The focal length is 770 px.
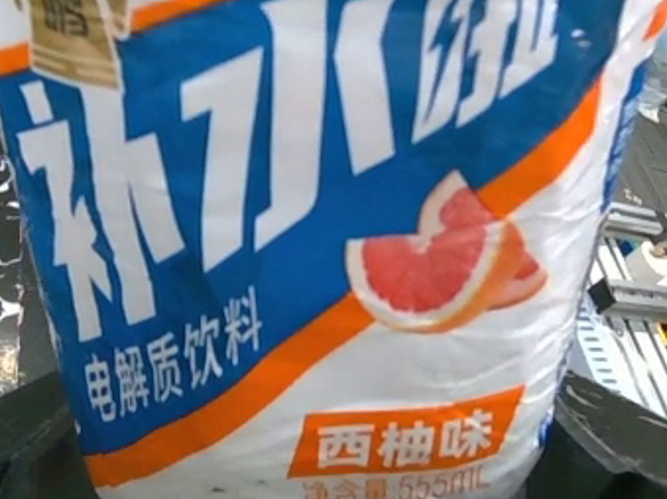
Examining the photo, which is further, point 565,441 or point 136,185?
point 565,441

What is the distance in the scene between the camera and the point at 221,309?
66mm

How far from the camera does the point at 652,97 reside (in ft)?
10.329

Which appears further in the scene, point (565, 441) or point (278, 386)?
point (565, 441)

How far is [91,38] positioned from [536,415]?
0.185 feet

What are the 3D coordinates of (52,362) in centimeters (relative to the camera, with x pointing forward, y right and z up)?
(49.3, -18.1, -7.3)

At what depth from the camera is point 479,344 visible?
71mm

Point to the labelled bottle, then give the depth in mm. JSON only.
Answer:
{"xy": [307, 144], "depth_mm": 60}

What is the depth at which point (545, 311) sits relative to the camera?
7.2cm

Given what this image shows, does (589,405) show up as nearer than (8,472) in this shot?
No

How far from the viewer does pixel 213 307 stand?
0.217 feet

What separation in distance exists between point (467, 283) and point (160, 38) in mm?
33

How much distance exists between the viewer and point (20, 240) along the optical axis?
52.8 cm

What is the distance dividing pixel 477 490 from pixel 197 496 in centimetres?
2.9

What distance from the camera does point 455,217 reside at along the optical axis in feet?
0.210

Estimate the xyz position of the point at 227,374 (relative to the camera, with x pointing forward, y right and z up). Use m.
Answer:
(0.069, -0.010, -0.011)

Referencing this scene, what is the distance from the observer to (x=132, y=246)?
0.063 metres
